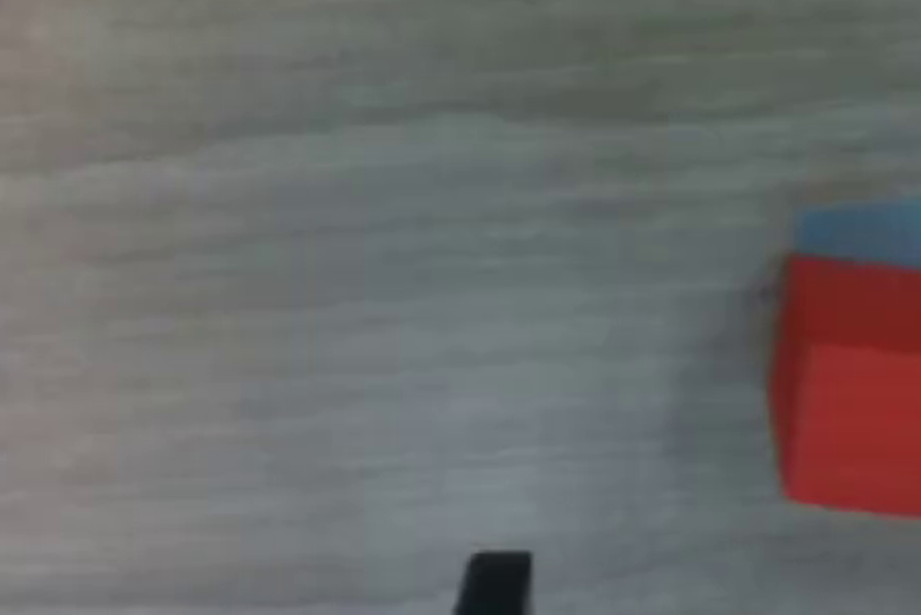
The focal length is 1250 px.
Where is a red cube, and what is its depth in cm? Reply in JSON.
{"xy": [882, 385], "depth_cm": 16.2}
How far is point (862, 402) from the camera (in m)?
0.163
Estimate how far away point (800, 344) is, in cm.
16.4
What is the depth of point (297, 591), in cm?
21.0
